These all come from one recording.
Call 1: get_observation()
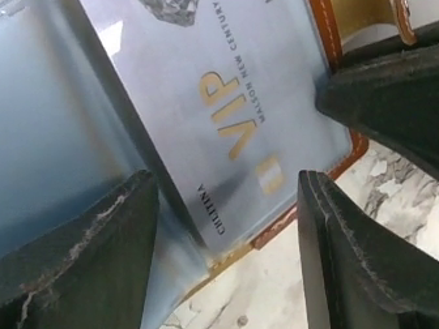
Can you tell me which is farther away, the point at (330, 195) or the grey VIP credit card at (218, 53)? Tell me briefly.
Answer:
The grey VIP credit card at (218, 53) is more distant.
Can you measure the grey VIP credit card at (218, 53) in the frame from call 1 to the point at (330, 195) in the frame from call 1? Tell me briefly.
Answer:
I get 5.3 cm.
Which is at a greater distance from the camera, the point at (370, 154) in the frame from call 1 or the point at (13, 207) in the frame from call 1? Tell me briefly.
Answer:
The point at (370, 154) in the frame from call 1 is the farther one.
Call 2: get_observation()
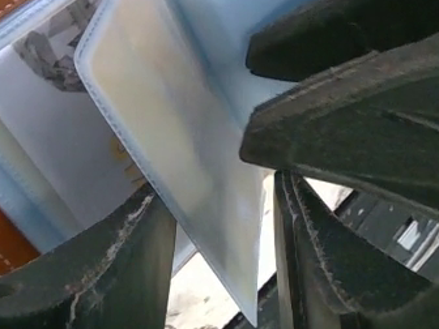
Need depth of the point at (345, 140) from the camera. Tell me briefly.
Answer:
13.1 cm, roughly.
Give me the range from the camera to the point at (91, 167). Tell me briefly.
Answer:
It's about 16.4 cm away.
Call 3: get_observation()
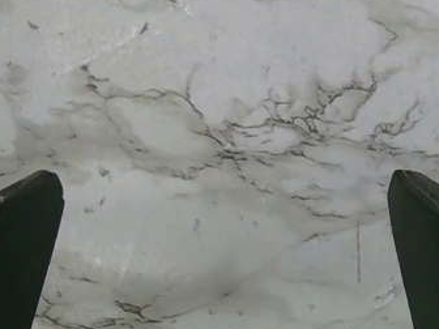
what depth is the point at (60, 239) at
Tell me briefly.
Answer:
29.3 cm, roughly.
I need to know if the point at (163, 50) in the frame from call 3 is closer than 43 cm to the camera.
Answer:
Yes
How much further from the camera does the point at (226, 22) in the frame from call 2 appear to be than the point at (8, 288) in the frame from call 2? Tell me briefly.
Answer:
Approximately 8.3 cm.
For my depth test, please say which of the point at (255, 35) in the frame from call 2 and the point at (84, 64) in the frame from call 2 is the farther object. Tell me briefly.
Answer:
Looks like the point at (255, 35) in the frame from call 2.
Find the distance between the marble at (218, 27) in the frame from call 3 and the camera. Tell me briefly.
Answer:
Roughly 28.1 cm from the viewpoint.
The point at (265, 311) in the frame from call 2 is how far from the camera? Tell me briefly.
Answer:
That's 23.6 cm.
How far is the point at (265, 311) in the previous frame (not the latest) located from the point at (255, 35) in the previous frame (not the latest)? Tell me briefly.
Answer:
Close to 12.2 cm.
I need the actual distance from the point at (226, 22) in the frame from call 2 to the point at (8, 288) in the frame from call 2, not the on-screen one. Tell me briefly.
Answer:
I get 10.4 cm.
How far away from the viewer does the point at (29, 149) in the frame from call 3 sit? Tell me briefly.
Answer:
The depth is 28.9 cm.
